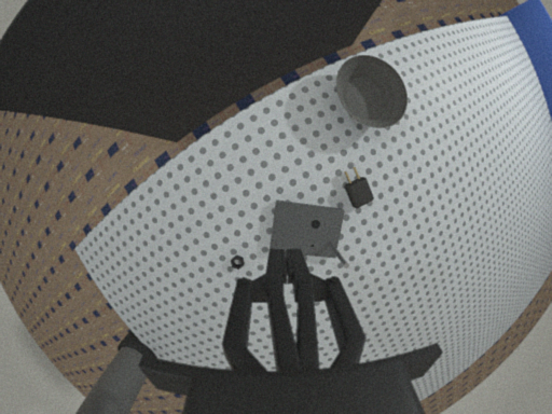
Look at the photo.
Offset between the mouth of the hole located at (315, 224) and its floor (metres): 0.01 metres
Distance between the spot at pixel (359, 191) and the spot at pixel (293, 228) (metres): 0.09 metres
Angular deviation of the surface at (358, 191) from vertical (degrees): 89 degrees
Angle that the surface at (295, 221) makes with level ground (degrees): 0 degrees
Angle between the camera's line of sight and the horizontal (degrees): 80 degrees
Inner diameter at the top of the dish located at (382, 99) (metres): 0.09 metres
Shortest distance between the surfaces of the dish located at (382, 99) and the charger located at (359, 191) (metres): 0.05 metres
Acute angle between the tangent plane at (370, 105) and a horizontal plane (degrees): 0 degrees
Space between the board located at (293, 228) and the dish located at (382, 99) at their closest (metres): 0.10 metres
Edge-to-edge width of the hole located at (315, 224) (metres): 0.01 metres
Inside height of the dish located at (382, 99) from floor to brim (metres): 0.03 metres
